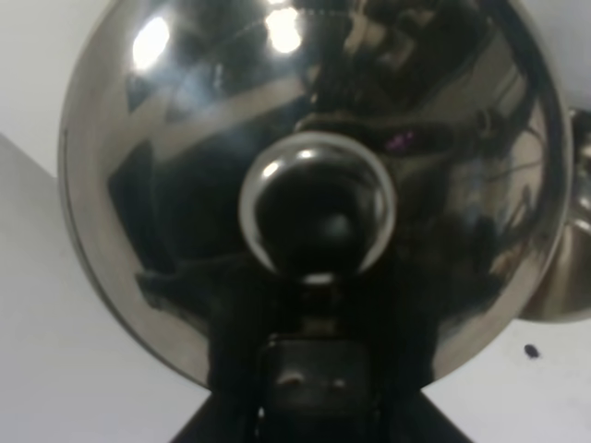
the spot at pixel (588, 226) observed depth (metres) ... 0.182
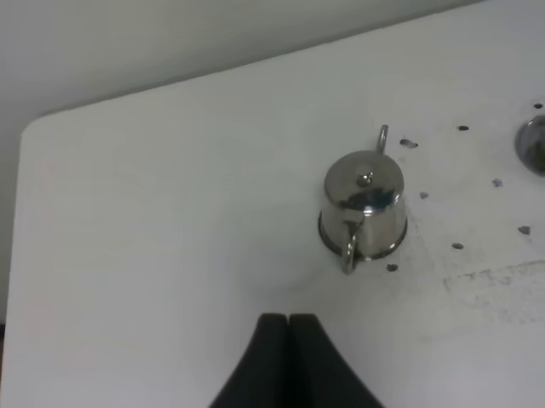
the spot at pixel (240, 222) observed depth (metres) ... 0.582
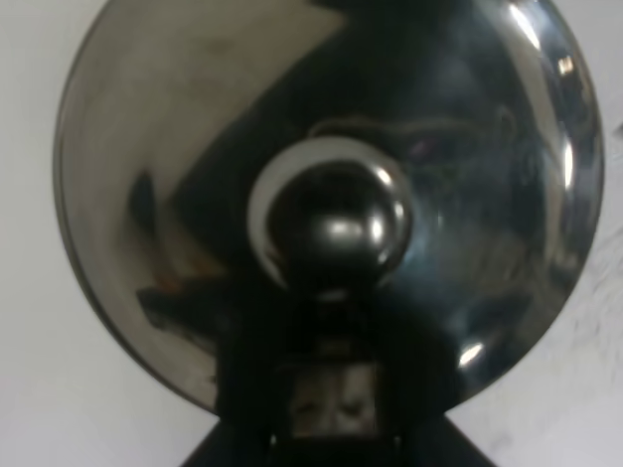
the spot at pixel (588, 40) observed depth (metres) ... 0.268
